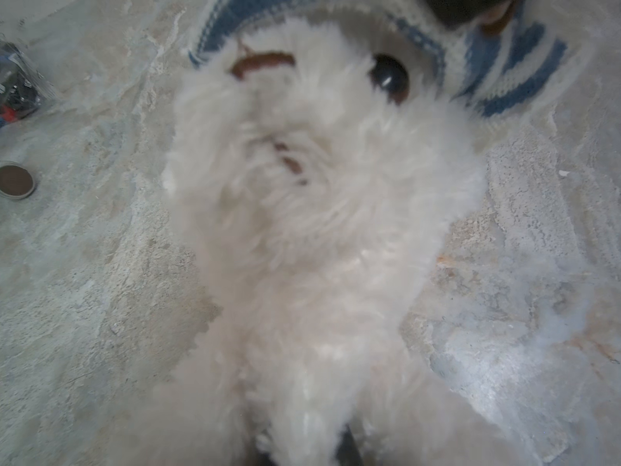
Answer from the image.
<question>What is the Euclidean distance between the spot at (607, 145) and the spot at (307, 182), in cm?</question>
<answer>It comes to 29.1 centimetres.</answer>
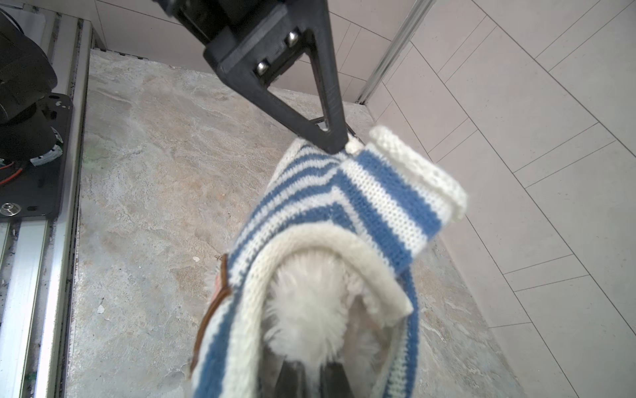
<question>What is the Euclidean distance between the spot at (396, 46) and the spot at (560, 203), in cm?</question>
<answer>It comes to 55.6 centimetres.</answer>
